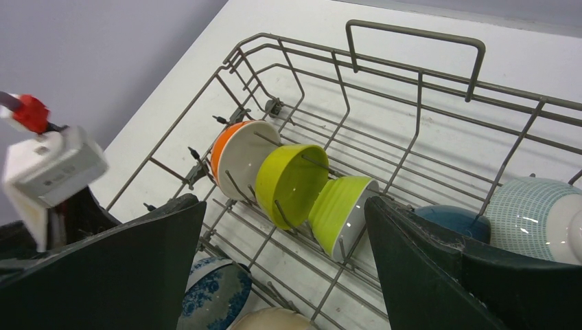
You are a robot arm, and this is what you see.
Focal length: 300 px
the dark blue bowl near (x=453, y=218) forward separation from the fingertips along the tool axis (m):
0.054
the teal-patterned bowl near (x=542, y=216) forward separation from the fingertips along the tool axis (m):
0.046
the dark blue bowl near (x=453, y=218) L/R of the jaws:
right
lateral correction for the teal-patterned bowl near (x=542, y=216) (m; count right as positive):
0.222
